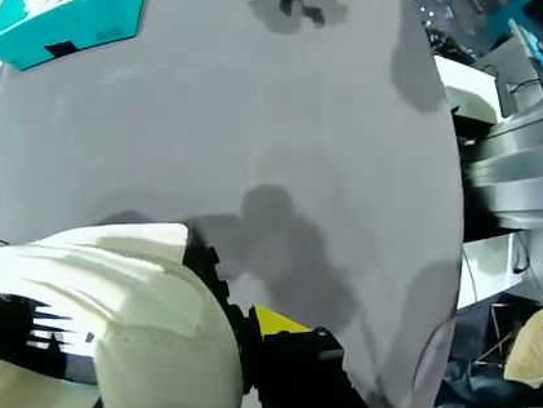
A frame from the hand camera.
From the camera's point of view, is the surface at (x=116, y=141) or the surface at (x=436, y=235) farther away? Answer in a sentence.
My answer is the surface at (x=436, y=235).
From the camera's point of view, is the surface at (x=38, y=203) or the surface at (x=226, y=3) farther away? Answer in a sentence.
My answer is the surface at (x=226, y=3).
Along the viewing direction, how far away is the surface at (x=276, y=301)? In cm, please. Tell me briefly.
39.6 cm.
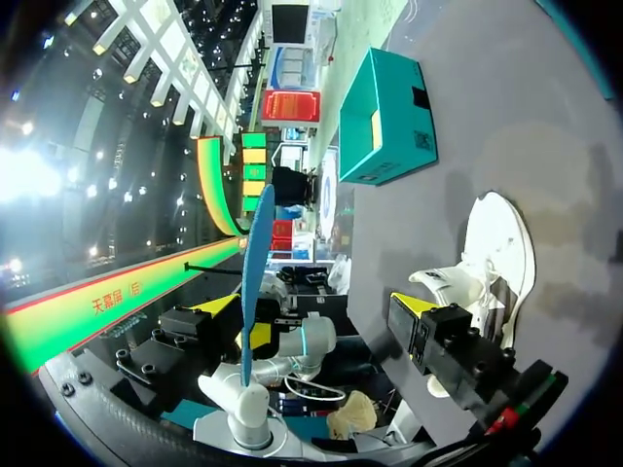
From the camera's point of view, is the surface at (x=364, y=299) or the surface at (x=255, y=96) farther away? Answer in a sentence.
My answer is the surface at (x=255, y=96).
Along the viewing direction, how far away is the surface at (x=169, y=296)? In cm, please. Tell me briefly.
537.9 cm.
